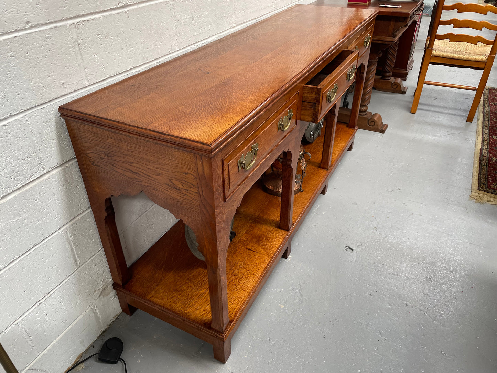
* **measured depth of the lower shelf located at x=245, y=254:** 213 cm
* **the wooden drawer located at x=258, y=146 depth:** 168 cm
* **distance camera to pixel x=89, y=264:** 188 cm
* **the table top located at x=220, y=77-pixel x=153, y=256 closer to camera:** the table top located at x=220, y=77
* **lens-to-table leg located at x=288, y=185 distance:** 215 cm
